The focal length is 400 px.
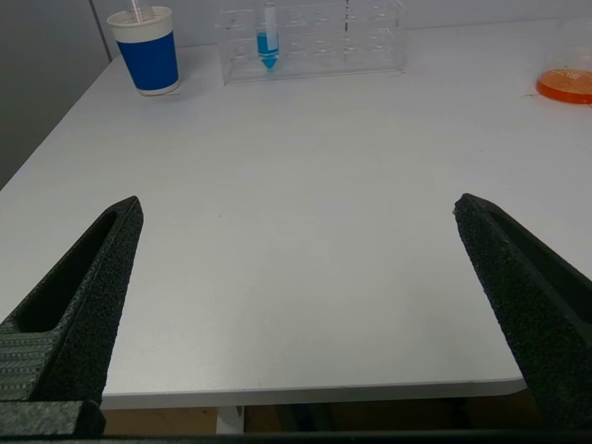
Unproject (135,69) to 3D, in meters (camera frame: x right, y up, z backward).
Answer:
(-0.203, 0.194, -0.490)

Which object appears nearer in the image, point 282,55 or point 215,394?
point 215,394

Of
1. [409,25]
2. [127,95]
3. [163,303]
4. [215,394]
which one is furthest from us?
[409,25]

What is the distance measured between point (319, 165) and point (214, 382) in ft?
0.712

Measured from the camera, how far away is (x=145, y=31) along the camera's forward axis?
45.4 cm

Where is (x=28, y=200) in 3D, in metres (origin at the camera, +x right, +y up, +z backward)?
(-0.249, 0.020, -0.353)

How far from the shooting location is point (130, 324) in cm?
24.9

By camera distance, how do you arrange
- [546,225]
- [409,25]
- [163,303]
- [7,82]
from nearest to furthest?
[163,303], [546,225], [409,25], [7,82]

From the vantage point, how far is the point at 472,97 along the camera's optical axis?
457 millimetres

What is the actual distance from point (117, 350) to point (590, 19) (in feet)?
1.663

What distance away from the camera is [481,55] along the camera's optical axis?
554mm

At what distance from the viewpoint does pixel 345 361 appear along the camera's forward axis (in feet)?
0.740

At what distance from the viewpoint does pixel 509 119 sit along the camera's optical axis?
414 mm

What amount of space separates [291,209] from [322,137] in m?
0.115

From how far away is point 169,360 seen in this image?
0.753ft

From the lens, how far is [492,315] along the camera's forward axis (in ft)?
0.801

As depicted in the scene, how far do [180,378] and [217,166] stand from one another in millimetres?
211

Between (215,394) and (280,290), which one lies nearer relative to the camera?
(215,394)

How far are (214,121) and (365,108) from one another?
6.76 inches

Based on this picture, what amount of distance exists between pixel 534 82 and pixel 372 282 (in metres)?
0.369

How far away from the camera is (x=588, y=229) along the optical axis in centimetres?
29.4

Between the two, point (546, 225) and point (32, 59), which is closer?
point (546, 225)

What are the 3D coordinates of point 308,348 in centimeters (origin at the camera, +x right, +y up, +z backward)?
(0.7, -7.4, -23.2)
